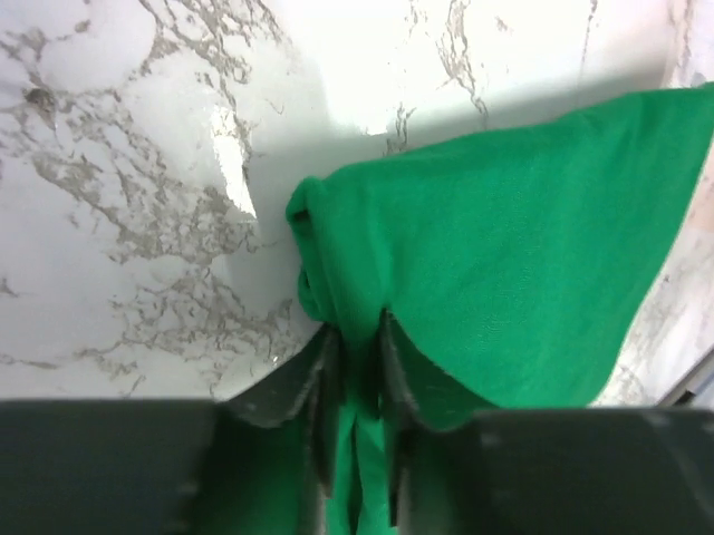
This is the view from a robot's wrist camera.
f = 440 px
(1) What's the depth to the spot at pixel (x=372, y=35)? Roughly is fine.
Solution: around 5 inches
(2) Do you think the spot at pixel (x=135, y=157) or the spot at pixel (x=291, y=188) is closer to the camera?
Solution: the spot at pixel (x=135, y=157)
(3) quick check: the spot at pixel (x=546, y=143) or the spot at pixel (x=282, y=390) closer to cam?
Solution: the spot at pixel (x=282, y=390)
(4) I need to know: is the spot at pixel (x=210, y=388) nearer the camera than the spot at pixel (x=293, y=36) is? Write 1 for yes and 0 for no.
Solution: 0
